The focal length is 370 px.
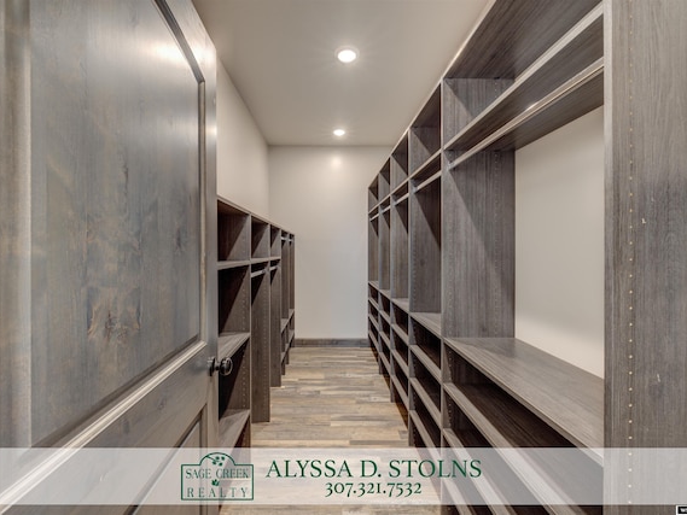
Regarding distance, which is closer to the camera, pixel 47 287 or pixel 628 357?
pixel 47 287

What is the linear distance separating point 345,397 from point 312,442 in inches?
29.7

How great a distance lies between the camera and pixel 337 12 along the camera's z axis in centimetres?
213

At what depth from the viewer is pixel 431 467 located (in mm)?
2013

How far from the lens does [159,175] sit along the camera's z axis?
30.6 inches

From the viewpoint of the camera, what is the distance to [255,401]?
2579mm

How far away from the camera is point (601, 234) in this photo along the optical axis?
1236 millimetres

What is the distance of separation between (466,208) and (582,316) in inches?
26.0

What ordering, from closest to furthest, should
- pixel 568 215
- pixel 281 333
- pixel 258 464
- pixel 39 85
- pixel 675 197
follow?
pixel 39 85 → pixel 675 197 → pixel 568 215 → pixel 258 464 → pixel 281 333

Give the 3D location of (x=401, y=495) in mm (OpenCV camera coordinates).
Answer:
(296, 1228, 1905)

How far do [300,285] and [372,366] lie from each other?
4.86 ft

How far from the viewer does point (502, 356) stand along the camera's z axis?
147 cm

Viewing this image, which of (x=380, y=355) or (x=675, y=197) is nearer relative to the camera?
(x=675, y=197)

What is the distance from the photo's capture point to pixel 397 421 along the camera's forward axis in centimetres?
265

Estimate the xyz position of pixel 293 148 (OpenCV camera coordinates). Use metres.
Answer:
(-0.66, -1.43, 4.79)

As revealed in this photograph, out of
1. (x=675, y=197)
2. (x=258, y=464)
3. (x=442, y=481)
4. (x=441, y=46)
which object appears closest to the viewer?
(x=675, y=197)

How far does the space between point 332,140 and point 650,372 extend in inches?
168

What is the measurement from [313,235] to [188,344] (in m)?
3.92

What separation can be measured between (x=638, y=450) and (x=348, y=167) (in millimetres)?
4437

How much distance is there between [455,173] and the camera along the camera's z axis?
1730 millimetres

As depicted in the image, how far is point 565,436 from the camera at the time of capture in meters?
0.89

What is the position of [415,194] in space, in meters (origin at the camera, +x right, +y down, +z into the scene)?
(0.48, -0.42, 2.45)

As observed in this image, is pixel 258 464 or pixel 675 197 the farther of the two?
pixel 258 464
